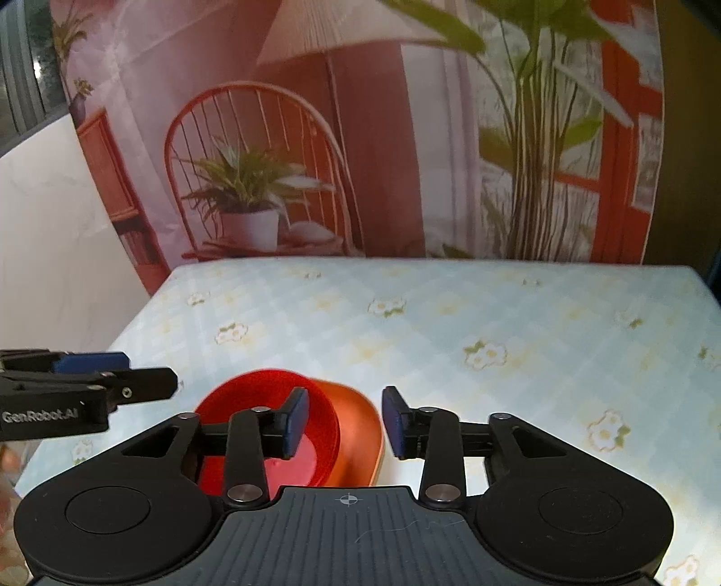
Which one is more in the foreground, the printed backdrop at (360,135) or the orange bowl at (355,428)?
orange bowl
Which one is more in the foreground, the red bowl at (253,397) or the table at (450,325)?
red bowl
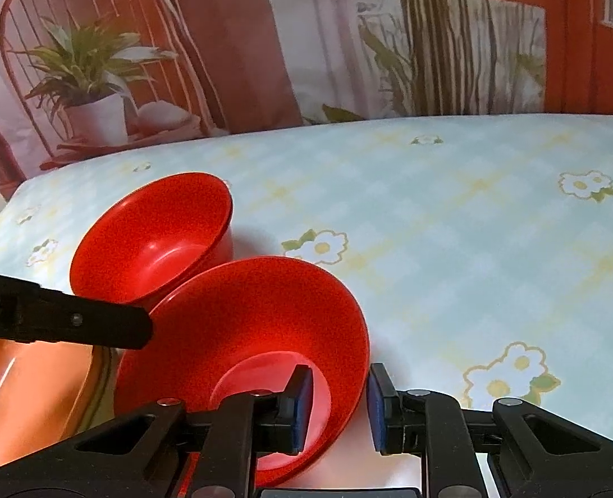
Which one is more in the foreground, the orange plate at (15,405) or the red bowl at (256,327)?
red bowl
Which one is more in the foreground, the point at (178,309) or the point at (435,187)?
point at (178,309)
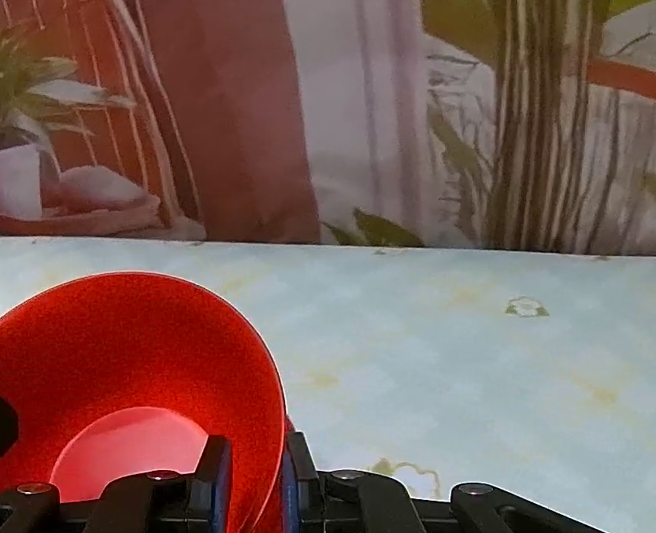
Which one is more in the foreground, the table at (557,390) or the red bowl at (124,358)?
red bowl
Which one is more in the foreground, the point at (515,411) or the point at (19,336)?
point at (19,336)
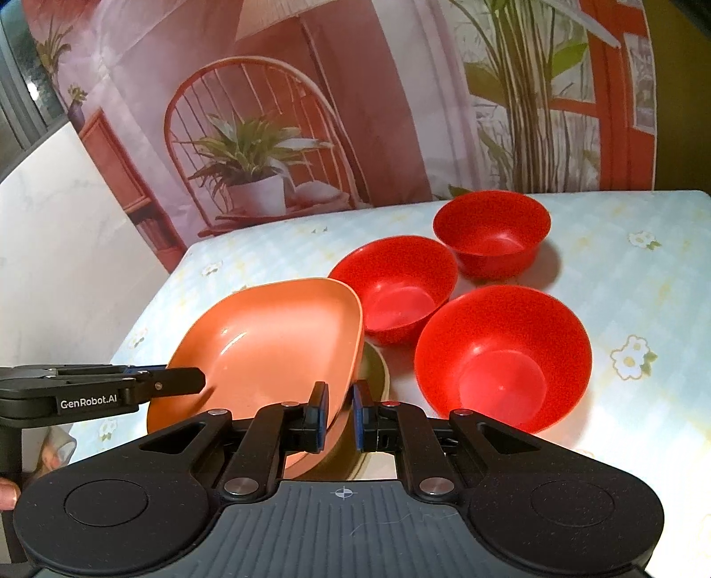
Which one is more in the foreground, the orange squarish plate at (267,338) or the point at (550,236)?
orange squarish plate at (267,338)
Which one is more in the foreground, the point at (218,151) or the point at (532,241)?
point at (532,241)
